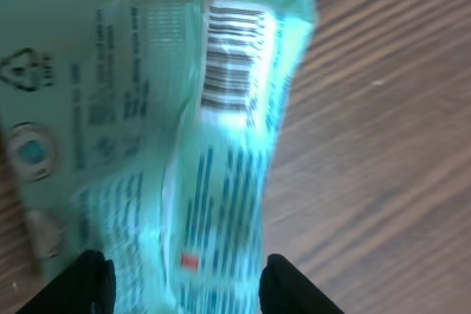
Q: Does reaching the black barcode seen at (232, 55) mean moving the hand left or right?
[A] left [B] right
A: [B]
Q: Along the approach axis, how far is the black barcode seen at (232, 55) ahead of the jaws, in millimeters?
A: 13 millimeters
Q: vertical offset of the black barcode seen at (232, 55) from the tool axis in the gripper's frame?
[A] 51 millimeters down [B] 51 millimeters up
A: [B]
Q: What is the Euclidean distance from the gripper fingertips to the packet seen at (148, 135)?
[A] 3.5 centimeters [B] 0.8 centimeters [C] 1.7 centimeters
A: [A]
